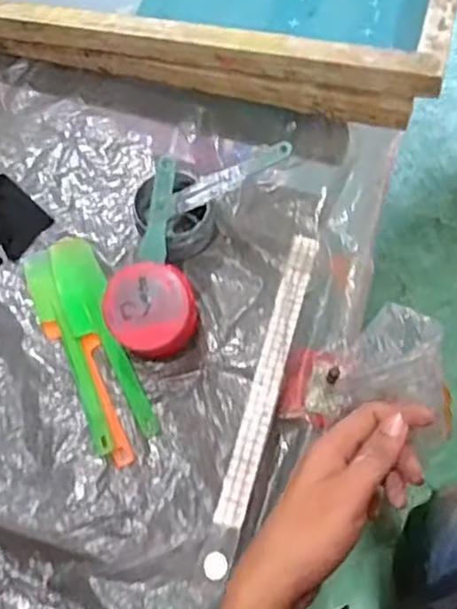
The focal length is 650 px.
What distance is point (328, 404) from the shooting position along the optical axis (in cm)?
72.6

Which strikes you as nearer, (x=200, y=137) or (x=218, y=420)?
(x=218, y=420)

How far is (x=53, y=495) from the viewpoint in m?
0.686

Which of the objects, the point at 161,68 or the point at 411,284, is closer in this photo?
the point at 161,68

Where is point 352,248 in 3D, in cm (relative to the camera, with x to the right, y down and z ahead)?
(14.4, -6.6, 74.5)

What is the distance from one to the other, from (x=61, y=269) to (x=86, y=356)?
0.361ft

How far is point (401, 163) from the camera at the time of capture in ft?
5.971

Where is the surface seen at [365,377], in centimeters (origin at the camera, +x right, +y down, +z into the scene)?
(15.4, 8.0, 73.4)

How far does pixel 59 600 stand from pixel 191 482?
0.160 m

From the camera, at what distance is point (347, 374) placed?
733 mm

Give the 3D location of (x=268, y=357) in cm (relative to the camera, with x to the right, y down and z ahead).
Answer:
(4.4, 5.7, 72.4)

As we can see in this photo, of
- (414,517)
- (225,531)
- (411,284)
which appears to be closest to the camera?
(225,531)

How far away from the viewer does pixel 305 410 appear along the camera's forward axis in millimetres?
727

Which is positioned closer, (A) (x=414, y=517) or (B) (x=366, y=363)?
(B) (x=366, y=363)

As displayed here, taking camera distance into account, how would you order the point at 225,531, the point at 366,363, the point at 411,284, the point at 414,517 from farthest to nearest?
the point at 411,284 > the point at 414,517 > the point at 366,363 > the point at 225,531

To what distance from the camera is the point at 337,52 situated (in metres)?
0.680

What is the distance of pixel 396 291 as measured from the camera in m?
1.656

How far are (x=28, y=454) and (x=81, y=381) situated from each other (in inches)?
3.45

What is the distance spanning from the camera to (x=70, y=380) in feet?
2.378

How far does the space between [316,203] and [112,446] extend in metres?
0.363

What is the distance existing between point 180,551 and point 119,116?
52.9cm

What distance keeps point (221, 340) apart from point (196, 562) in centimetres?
21.9

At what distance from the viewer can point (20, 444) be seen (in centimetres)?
70.7
